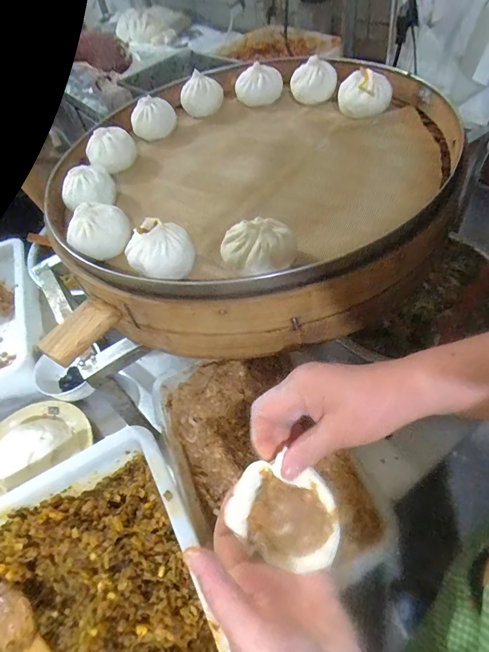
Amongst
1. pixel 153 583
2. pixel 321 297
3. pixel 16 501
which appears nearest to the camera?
pixel 321 297

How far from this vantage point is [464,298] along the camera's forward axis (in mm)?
576

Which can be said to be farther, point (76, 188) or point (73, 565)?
point (76, 188)

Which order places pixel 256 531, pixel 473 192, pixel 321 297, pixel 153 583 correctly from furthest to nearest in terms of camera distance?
pixel 473 192, pixel 153 583, pixel 321 297, pixel 256 531

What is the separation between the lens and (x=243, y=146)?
1.759ft

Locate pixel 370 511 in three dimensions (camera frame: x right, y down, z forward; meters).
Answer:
(0.135, 0.199, 0.408)

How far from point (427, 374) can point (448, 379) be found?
15 millimetres

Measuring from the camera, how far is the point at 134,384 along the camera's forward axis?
25.10 inches

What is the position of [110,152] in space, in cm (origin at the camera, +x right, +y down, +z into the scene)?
(-18.0, -23.4, 51.4)

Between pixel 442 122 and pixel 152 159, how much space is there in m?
0.382

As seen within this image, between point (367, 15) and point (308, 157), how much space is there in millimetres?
887

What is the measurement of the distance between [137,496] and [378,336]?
407 millimetres

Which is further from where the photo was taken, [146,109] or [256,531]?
[146,109]

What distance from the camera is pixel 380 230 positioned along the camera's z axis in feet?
1.340

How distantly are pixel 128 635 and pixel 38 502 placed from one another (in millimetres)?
186

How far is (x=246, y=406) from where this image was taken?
1.605ft

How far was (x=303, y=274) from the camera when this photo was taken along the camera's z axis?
32.6cm

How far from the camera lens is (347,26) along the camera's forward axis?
39.65 inches

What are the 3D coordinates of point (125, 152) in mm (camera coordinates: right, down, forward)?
(-164, -239, 524)

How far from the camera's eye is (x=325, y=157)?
484 mm

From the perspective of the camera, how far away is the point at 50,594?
0.426m

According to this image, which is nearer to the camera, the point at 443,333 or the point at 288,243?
the point at 288,243

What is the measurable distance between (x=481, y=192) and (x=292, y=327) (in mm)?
700
